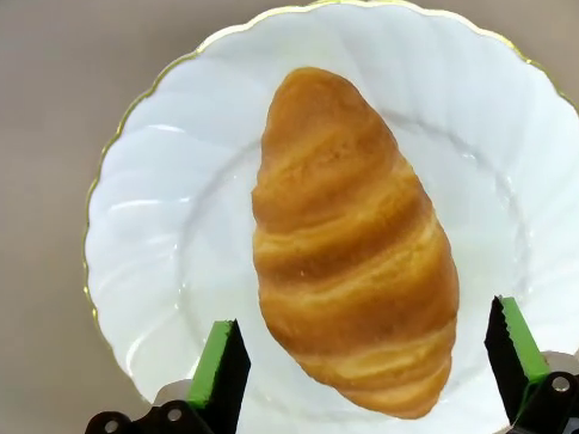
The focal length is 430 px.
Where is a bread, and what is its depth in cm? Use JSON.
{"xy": [349, 242], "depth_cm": 12.4}
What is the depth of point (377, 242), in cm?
12.4
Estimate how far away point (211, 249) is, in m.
0.160
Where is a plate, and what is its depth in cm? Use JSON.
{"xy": [521, 145], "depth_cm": 14.8}
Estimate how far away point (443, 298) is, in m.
0.133
